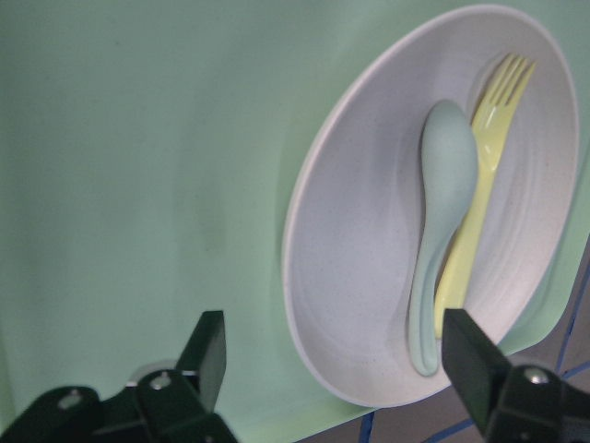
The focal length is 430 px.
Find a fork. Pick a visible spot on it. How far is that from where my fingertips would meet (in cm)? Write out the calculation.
Where the fingertips would meet: at (333, 324), depth ≈ 15.9 cm
Fork: at (492, 119), depth ≈ 22.8 cm
Ahead = object depth − fingertip depth = 22.8 − 15.9 = 6.9 cm
Right of the fingertips ≈ 8.9 cm
Down from the fingertips ≈ -9.2 cm
Distance = √(ahead² + right² + down²) = √(6.9² + 8.9² + (-9.2)²) = 14.5 cm
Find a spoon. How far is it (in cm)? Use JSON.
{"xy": [449, 151], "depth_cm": 20.7}
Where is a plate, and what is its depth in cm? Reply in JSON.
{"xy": [355, 217], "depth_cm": 20.7}
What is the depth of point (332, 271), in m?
0.214
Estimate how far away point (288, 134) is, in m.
0.179
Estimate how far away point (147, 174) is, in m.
0.156
